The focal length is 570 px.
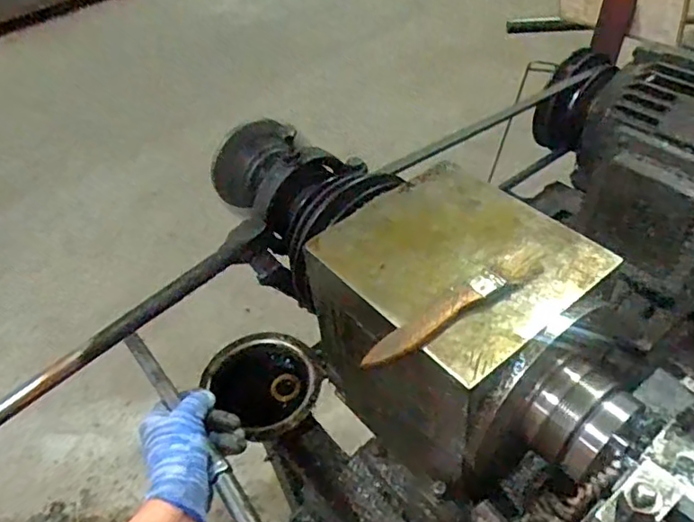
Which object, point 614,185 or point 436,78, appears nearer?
point 614,185

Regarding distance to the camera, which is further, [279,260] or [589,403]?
[279,260]

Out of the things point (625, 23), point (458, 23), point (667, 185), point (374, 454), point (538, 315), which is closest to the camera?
point (538, 315)

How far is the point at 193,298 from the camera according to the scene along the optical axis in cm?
171.8

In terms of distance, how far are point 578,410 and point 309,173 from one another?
344 millimetres

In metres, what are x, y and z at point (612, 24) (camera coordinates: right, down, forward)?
(0.391, -0.347, 0.841)

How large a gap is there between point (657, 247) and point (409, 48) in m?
1.608

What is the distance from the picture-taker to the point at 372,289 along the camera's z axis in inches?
15.73

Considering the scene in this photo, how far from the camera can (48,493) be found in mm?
1516

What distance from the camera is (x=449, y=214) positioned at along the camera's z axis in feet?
1.497

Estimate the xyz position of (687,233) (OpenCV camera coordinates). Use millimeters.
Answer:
(314, -25, 529)

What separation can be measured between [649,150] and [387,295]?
320 millimetres

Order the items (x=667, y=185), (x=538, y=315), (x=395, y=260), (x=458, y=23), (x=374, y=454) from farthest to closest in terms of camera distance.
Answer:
(x=458, y=23), (x=374, y=454), (x=667, y=185), (x=395, y=260), (x=538, y=315)

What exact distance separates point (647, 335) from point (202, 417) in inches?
18.42

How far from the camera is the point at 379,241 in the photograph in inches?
17.52

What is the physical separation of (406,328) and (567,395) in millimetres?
117

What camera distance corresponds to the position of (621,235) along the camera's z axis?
1.905 feet

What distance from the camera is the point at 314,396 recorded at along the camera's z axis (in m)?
0.638

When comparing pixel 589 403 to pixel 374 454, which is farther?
pixel 374 454

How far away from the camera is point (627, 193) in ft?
1.841

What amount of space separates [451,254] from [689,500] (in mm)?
223

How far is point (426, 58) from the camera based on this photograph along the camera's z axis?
2106mm

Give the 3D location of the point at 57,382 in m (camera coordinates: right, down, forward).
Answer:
(-0.260, 0.109, 0.514)
